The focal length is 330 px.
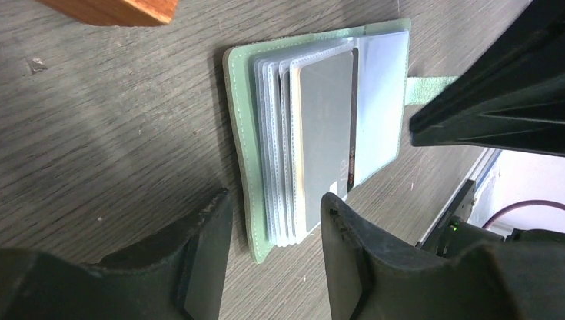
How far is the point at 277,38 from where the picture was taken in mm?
148

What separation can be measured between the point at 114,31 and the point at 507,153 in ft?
2.398

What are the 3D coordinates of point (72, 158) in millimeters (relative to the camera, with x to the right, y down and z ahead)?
(-65, -1, 101)

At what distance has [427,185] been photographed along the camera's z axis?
0.355m

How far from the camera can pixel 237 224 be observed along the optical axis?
16.2 centimetres

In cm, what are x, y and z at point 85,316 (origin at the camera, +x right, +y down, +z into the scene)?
(-2.6, 2.1, 4.4)

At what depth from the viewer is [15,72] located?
0.281 feet

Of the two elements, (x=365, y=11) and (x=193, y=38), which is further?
(x=365, y=11)

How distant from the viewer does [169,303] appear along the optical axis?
0.217ft

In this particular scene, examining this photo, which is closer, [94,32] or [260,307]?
[94,32]

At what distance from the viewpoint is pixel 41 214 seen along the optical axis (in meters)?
0.099

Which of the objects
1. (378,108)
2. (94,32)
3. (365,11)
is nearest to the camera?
(94,32)

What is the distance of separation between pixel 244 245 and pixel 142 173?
7.1 cm

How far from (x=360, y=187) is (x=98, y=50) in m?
0.193

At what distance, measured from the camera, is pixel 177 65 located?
4.63 inches

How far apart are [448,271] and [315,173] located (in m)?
0.123

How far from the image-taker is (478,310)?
0.122 feet

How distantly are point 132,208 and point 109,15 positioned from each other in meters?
0.072

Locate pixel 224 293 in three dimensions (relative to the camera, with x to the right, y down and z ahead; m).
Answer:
(-0.030, 0.068, 0.169)

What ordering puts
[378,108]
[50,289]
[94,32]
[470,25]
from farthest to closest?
[470,25], [378,108], [94,32], [50,289]

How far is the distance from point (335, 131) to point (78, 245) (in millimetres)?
122

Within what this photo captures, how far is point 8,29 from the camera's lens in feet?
0.271

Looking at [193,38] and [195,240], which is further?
[193,38]
